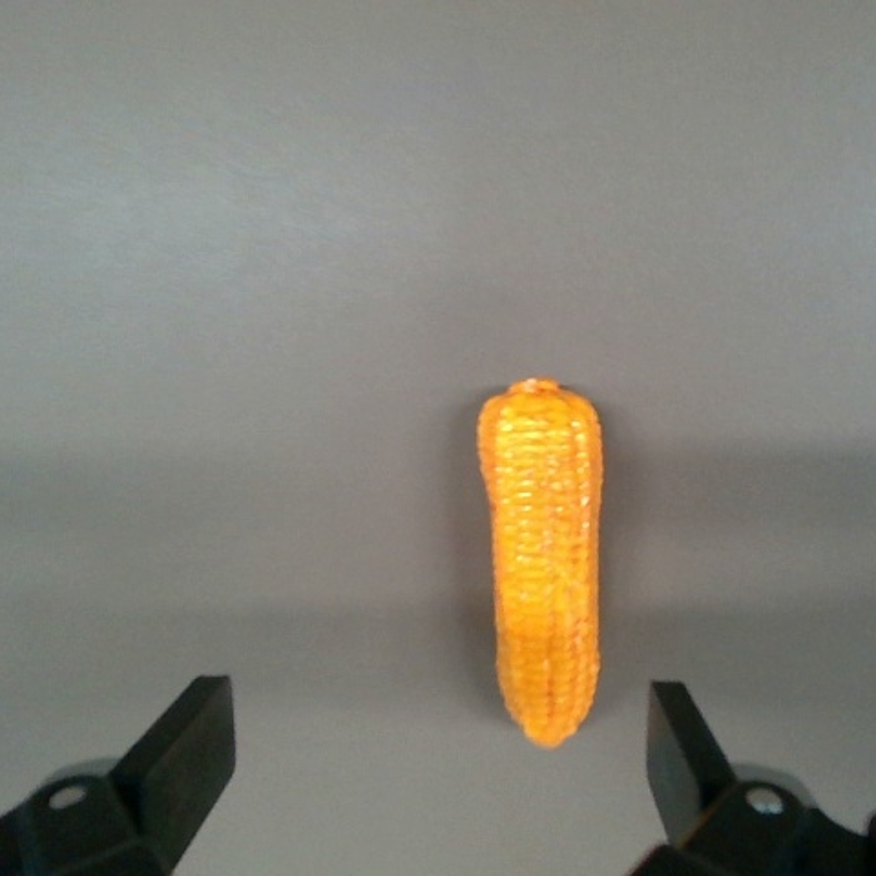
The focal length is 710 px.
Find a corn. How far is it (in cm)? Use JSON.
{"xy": [539, 437], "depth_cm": 22.9}
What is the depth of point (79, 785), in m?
0.11
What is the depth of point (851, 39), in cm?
24.2
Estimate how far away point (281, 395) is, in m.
0.27
